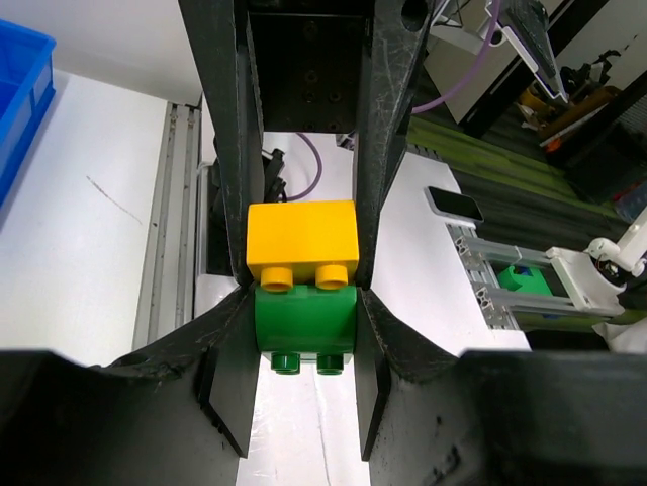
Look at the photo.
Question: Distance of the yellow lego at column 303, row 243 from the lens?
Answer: 11.2 centimeters

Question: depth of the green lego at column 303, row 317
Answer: 12.3 centimeters

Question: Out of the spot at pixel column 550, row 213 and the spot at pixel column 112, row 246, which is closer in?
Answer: the spot at pixel column 112, row 246

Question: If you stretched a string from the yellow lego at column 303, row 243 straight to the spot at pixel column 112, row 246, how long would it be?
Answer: 45.0 centimeters

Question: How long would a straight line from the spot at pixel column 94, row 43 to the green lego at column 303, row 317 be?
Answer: 72.1 centimeters

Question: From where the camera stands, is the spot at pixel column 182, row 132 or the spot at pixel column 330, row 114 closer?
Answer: the spot at pixel column 330, row 114

